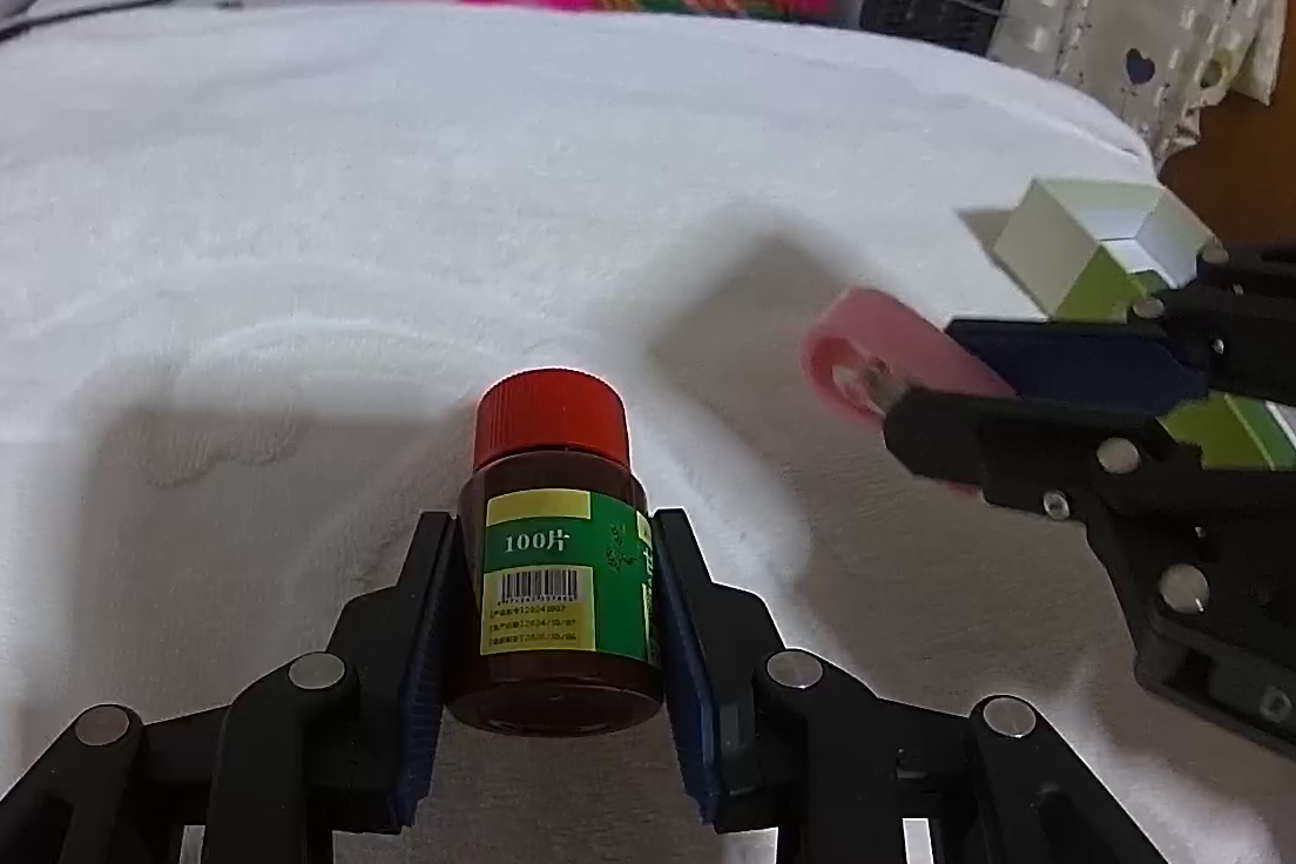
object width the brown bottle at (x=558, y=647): 2.6 centimetres
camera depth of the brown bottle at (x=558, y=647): 8.6 centimetres
